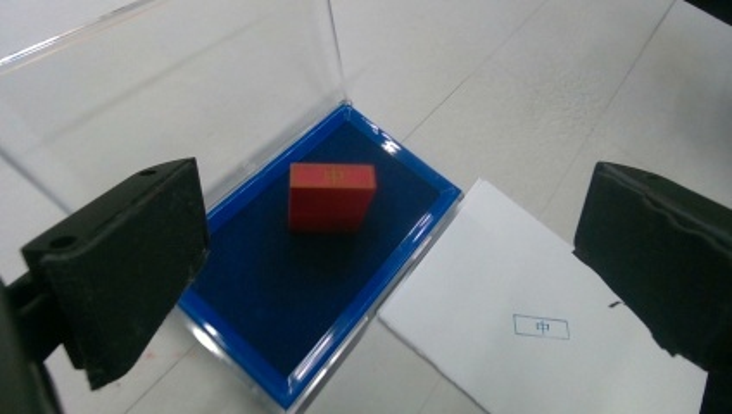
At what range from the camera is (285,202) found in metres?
0.18

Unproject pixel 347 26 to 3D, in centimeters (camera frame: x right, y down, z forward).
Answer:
(-1.3, -13.0, 26.9)

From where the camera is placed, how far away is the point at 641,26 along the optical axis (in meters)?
0.34

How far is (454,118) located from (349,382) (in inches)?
6.78

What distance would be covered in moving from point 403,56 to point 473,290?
0.557ft

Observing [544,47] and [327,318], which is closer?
[327,318]

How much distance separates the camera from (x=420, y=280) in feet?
0.62

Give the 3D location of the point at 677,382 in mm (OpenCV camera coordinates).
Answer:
(159, 89, 190)

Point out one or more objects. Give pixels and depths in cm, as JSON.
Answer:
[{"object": "open blue case", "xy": [261, 294], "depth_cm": 15.9}, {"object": "small red block", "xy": [334, 197], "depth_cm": 14.9}]

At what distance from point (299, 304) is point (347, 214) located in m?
0.04

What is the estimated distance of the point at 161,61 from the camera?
0.19 m

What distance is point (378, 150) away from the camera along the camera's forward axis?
20.5cm

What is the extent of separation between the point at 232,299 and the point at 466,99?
7.74 inches

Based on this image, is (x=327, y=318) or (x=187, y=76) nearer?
(x=327, y=318)

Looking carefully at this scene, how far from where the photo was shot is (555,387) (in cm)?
17.7

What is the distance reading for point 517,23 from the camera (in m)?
0.31

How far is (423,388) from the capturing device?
166 millimetres

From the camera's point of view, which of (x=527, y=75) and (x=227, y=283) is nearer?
(x=227, y=283)
